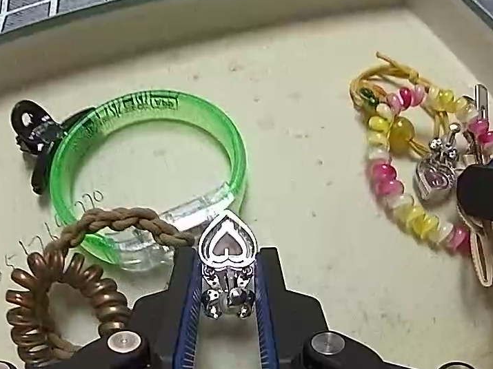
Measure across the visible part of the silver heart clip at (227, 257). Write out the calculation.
True size ≈ 3.3 cm
Edge pixels: (226, 210), (229, 314)
Size in pixels = √((229 − 226)² + (314 − 210)²) = 104 px
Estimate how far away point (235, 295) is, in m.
0.118
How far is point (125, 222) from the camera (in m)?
0.126
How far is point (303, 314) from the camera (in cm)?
8.9
